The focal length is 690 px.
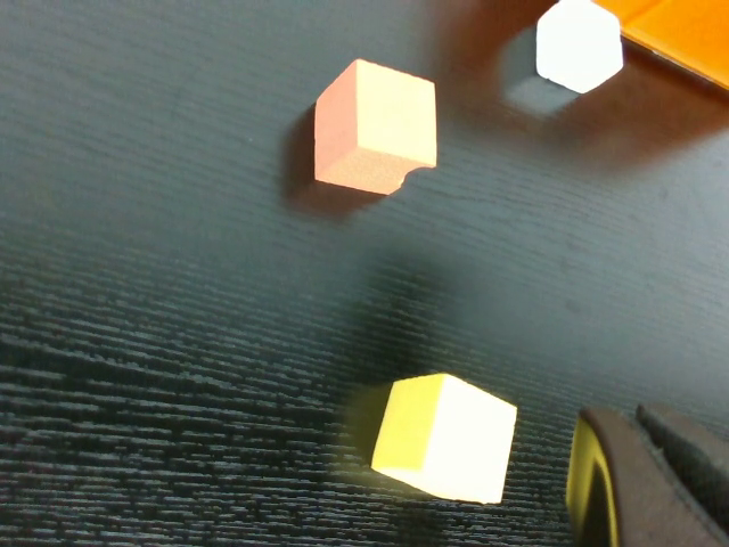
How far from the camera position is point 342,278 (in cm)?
28.4

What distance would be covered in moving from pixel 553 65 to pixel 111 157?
24.1 cm

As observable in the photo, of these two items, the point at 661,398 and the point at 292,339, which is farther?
the point at 661,398

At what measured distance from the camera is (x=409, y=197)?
312 millimetres

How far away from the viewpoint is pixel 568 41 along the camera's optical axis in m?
0.360

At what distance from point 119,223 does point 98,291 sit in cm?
2.5

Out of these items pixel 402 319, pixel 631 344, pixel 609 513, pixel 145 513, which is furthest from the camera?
pixel 631 344

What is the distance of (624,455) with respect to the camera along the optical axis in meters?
0.092

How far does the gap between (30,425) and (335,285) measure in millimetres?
121

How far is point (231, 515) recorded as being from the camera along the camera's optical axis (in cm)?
23.8

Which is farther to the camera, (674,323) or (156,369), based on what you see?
(674,323)

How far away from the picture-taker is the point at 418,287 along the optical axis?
302 millimetres

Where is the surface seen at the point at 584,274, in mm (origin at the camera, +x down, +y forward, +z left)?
(-5, 359, -117)

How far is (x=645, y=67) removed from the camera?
0.432m

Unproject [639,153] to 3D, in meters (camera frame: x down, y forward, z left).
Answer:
(-0.076, 0.408, -0.164)

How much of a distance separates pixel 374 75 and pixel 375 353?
0.365ft

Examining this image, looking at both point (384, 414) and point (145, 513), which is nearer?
point (145, 513)

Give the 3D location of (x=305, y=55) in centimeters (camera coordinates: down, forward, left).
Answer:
(-10.0, 30.2, 2.4)

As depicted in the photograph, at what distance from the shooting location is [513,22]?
37.9cm

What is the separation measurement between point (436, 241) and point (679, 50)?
0.240 meters

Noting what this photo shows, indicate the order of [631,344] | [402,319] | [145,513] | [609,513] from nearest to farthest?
[609,513] → [145,513] → [402,319] → [631,344]

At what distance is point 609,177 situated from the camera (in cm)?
38.9

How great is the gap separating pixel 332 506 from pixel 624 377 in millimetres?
179
